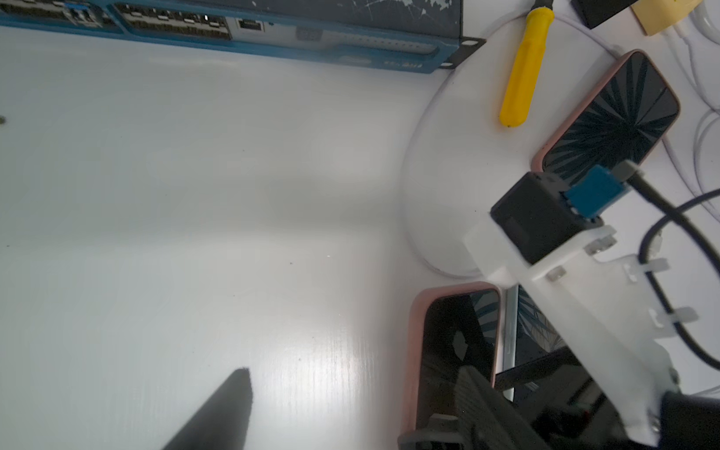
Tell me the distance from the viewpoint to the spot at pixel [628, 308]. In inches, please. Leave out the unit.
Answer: 4.4
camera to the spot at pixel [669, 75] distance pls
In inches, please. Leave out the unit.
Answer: 11.4
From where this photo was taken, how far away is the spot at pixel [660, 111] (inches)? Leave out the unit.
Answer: 10.5
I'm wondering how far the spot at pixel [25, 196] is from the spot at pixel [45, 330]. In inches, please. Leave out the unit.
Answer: 3.0
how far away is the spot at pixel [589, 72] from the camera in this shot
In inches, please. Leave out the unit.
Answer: 10.5
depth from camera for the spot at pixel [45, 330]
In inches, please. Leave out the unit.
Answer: 6.9
